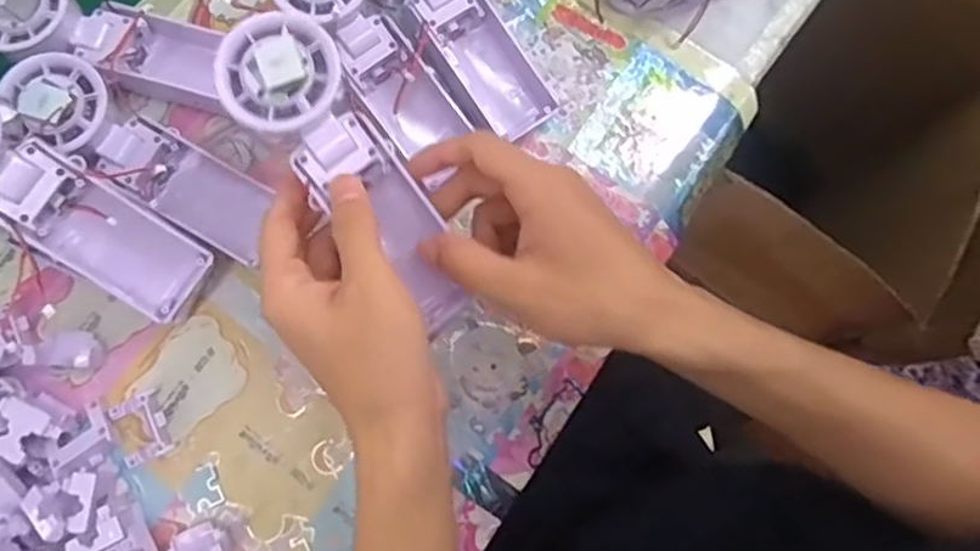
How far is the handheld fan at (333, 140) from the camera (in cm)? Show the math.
Edges: (221, 39), (466, 300)
Physical size ~ 17.6 cm
Size in the image = sqrt((466 - 221)**2 + (300 - 39)**2) = 358 px
Focal length ~ 690 px
Depth = focal length * physical size / size in the image = 690 * 17.6 / 358 = 33.9 cm
